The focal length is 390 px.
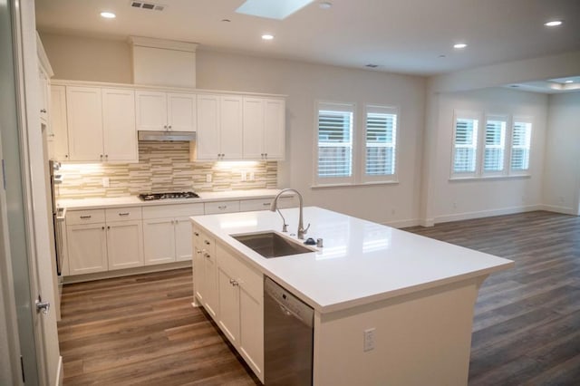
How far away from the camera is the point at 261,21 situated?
406 cm

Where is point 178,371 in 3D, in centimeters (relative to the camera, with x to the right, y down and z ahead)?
(-80, 128, 276)

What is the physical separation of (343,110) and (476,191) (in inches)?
155

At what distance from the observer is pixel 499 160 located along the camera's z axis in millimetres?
8820

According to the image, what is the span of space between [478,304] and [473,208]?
5081 millimetres

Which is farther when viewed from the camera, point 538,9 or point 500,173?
point 500,173

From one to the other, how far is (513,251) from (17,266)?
6333 millimetres

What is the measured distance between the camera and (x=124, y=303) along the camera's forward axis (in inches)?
155

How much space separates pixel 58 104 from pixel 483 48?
17.5ft

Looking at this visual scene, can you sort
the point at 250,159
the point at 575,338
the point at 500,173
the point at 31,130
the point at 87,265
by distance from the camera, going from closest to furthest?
1. the point at 31,130
2. the point at 575,338
3. the point at 87,265
4. the point at 250,159
5. the point at 500,173

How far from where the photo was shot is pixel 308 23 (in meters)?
4.11

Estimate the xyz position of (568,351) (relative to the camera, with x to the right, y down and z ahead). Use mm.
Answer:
(2228, 1264, 3078)

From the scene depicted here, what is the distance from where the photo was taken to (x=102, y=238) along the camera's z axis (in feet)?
14.6

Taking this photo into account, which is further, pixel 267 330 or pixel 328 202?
pixel 328 202

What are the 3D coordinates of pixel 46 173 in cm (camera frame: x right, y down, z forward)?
(-202, -16, 320)

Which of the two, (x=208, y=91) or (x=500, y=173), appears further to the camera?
(x=500, y=173)

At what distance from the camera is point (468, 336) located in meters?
2.34

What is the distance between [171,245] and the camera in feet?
15.9

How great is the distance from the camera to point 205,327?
11.2 ft

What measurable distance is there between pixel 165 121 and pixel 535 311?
15.1 ft

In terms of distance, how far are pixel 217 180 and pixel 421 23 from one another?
332 centimetres

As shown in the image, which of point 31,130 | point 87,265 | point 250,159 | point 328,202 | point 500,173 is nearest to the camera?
point 31,130

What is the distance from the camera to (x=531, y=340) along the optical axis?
3.24 meters
